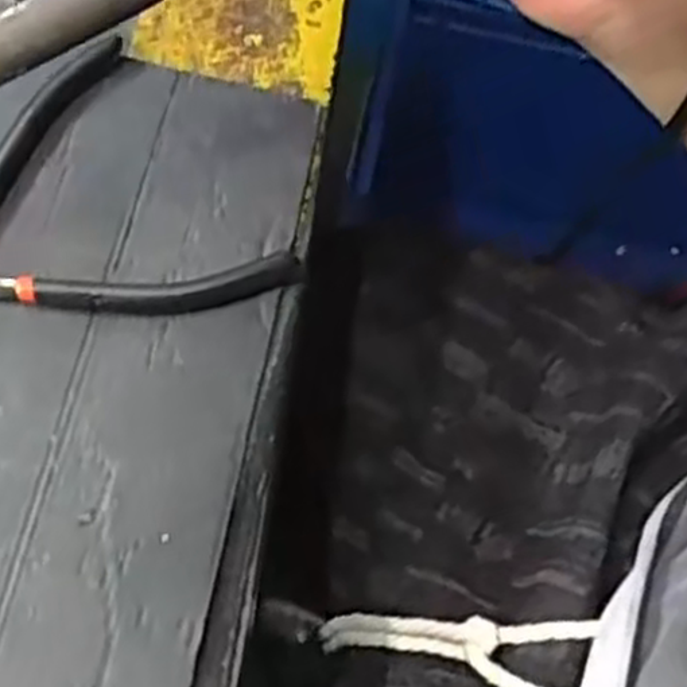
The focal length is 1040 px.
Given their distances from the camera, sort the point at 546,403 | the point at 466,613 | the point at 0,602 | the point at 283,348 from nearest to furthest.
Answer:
1. the point at 0,602
2. the point at 283,348
3. the point at 466,613
4. the point at 546,403

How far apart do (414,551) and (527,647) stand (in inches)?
2.75

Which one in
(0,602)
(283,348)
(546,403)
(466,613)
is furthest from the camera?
(546,403)

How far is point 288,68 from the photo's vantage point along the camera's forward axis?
0.444m

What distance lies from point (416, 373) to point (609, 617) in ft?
0.494

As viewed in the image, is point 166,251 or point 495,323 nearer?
point 166,251

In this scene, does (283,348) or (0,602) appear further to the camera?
(283,348)

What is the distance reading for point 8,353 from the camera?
1.248 ft

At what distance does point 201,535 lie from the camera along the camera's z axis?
362mm

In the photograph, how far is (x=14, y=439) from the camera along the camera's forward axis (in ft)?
1.202

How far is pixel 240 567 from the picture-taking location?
366 millimetres

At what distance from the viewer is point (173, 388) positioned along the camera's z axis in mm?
383

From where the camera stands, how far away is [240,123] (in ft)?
1.406

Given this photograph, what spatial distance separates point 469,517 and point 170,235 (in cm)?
19.9

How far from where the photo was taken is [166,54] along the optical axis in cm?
43.3

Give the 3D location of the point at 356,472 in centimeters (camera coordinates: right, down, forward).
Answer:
(0.6, 6.3, 53.0)

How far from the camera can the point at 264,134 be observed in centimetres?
42.8

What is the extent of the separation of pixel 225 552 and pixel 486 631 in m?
0.140

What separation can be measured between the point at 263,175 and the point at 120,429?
0.120 metres

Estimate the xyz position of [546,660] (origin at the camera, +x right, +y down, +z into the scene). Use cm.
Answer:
(8.0, 12.6, 44.3)

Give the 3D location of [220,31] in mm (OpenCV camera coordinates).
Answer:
(-54, -138, 446)

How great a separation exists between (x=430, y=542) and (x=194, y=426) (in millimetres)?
161

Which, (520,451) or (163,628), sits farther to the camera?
(520,451)
